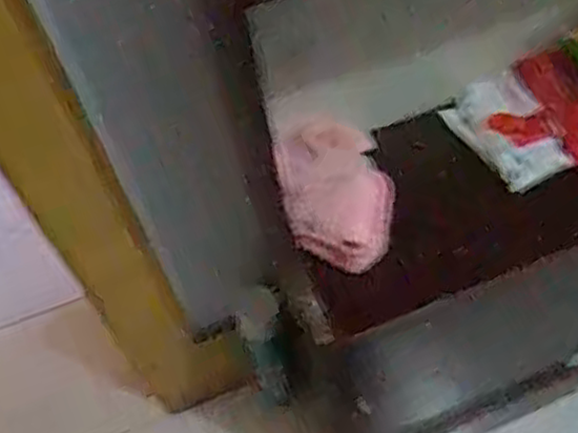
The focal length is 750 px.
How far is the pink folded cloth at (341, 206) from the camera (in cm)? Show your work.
Opposite edges: (339, 122), (339, 271)
Real size ≈ 16.4 cm
Size in pixels = 271 - 122 = 149 px
Distance = focal length × real size / size in pixels = 750 × 16.4 / 149 = 82.6 cm
